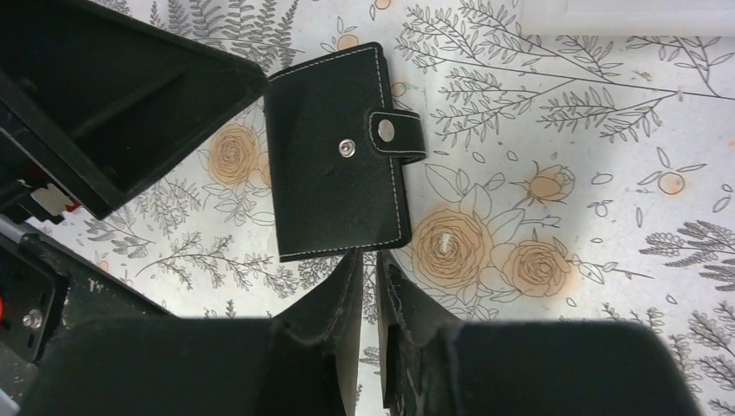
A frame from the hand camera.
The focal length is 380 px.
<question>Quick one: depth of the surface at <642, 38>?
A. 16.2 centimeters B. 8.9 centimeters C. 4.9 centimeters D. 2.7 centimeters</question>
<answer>A</answer>
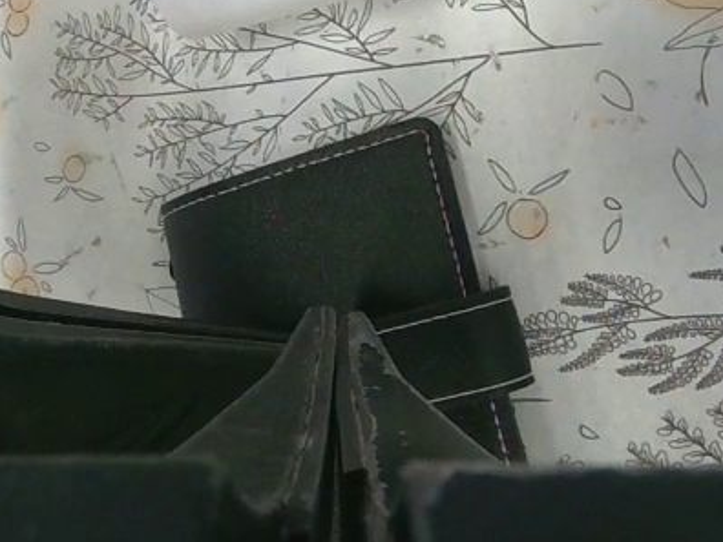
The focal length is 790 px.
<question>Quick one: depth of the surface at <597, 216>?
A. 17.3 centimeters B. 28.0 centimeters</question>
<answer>A</answer>
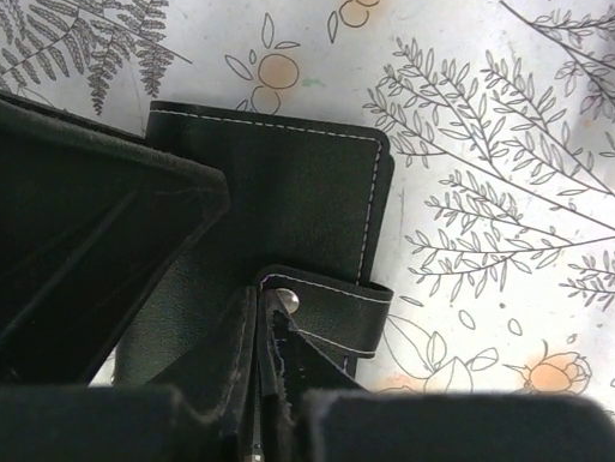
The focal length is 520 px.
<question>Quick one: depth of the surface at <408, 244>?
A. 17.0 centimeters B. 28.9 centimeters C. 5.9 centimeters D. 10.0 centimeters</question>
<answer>A</answer>
